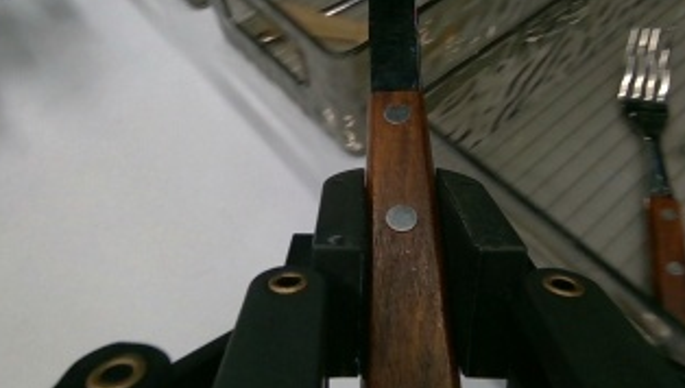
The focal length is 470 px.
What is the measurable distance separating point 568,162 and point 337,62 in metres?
0.133

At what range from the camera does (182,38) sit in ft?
1.081

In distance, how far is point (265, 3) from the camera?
0.222 m

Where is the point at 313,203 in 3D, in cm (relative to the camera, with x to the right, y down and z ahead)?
(-1.5, 0.5, 24.9)

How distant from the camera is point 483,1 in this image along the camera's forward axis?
0.761 feet

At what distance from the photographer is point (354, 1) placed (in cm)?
32.7

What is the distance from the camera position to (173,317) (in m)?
0.227

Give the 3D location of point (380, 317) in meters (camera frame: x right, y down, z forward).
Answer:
(0.006, 0.018, 0.072)

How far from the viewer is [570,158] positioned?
24.4 centimetres

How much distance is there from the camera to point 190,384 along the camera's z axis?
6.4 cm

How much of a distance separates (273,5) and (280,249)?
0.118m

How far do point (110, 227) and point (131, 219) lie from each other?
0.040 feet

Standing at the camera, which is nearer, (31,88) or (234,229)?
(234,229)

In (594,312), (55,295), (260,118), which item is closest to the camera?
(594,312)

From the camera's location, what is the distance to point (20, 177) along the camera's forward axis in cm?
28.2

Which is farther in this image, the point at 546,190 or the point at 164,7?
the point at 164,7

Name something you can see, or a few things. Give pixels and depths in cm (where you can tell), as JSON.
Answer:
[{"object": "fork", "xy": [653, 129], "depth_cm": 24.3}, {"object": "knife", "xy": [391, 42]}]

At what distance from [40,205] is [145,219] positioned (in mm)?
67
